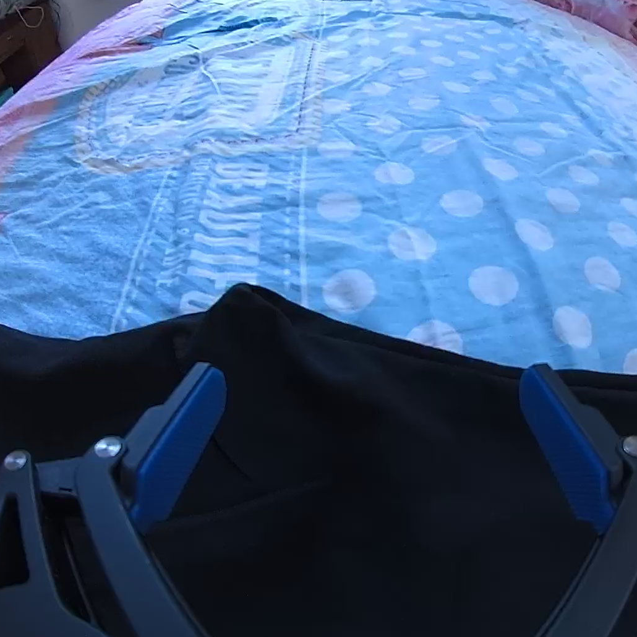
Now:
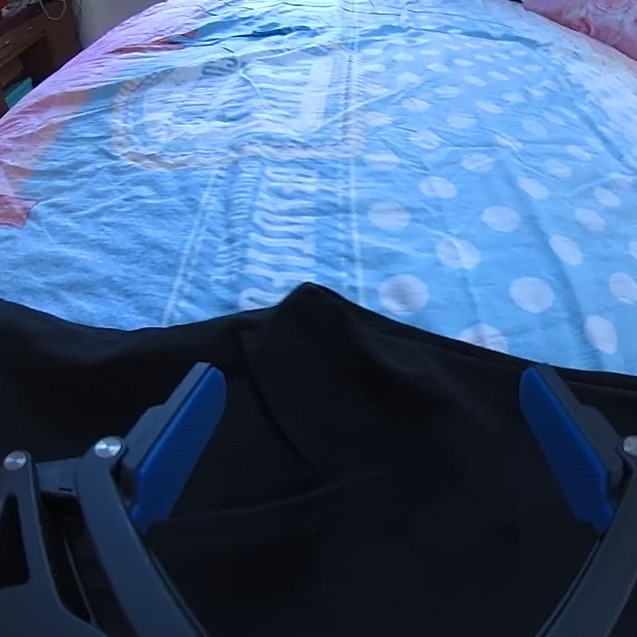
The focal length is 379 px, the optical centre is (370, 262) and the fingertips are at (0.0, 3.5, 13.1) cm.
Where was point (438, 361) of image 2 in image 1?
[379, 364]
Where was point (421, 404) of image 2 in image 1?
[358, 412]
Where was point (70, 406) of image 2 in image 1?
[26, 416]
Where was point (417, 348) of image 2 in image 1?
[356, 350]
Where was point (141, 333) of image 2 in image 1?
[86, 342]
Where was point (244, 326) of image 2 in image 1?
[177, 332]
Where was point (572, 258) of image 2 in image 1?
[541, 243]
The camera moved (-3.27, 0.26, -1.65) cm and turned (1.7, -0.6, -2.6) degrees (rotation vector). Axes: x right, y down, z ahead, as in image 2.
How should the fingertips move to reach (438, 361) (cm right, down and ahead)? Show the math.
Same point in image 1: (379, 364)
Lens distortion: small
Corrected for the turn = (379, 364) rotated by (-1.7, 0.6, 2.6) degrees = (378, 377)
Disparity in x = 378 − 438 = -60 px
Pixels from centre = 378 − 370 = 8 px
Depth = (focal length × move right − pixels from centre × move ahead) / disparity = (379 × (-3.27) − 8 × (-1.65)) / (-60) = (-1239.33 − (-13.2)) / (-60) = -1226.13 / (-60) = 20.4 cm
Right of the camera ≈ 3.8 cm
Down from the camera ≈ 5.5 cm
From the fingertips = (right, down, depth) − fingertips = (3.8, 5.5, 20.4) − (0.0, 3.5, 13.1) = (3.8, 2.0, 7.3) cm
Between the fingers? no
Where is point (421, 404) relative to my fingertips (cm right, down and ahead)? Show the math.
Same point in image 1: (358, 412)
Lens distortion: small
Corrected for the turn = (358, 412) rotated by (-1.7, 0.6, 2.6) degrees = (355, 424)
Disparity in x = 355 − 421 = -66 px
Pixels from centre = 355 − 370 = -15 px
Depth = (focal length × move right − pixels from centre × move ahead) / disparity = (379 × (-3.27) − (-15) × (-1.65)) / (-66) = (-1239.33 − 24.75) / (-66) = -1264.08 / (-66) = 19.2 cm
Right of the camera ≈ 2.7 cm
Down from the camera ≈ 7.5 cm
From the fingertips = (right, down, depth) − fingertips = (2.7, 7.5, 19.2) − (0.0, 3.5, 13.1) = (2.7, 4.0, 6.1) cm
Between the fingers? no
